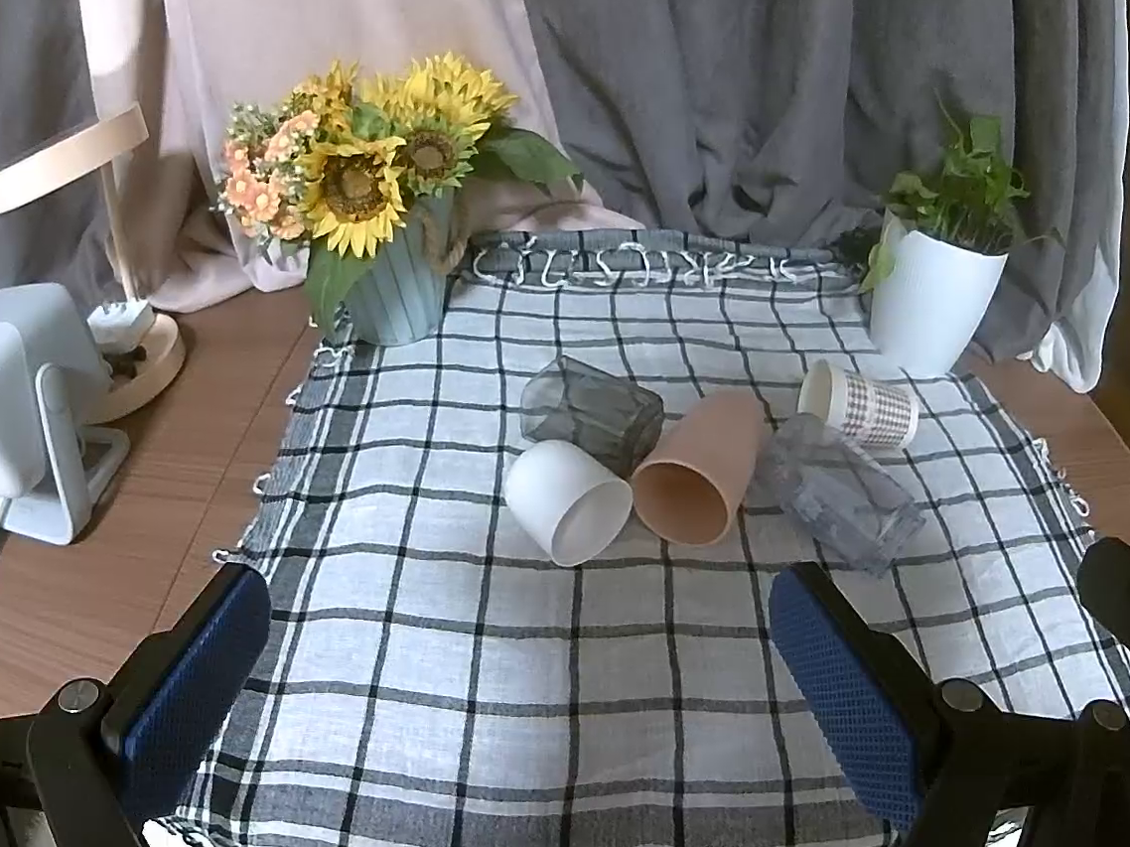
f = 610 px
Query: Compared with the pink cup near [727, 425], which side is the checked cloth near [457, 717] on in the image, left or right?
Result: Left
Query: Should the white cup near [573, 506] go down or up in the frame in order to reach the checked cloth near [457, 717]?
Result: Down
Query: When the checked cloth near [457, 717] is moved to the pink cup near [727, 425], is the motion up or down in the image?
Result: Up
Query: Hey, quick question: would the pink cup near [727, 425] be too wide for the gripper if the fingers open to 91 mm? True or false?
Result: False
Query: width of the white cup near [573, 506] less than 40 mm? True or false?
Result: False
